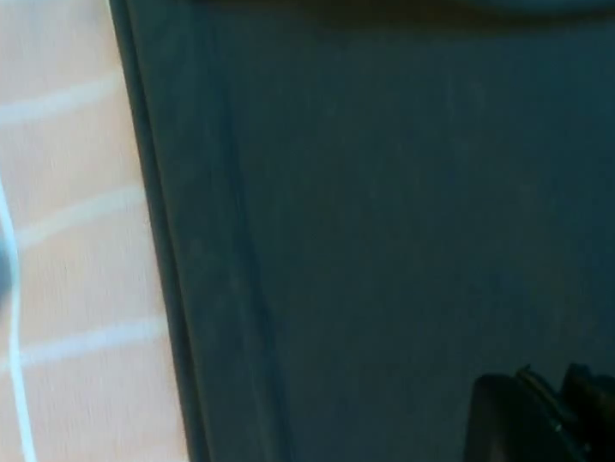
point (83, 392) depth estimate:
20.7 cm
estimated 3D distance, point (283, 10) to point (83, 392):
12.8 cm
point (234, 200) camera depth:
22.0 cm
